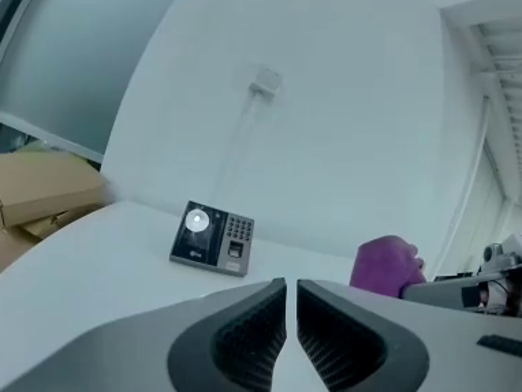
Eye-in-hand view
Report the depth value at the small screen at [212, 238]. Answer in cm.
40.2

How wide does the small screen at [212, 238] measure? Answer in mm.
86

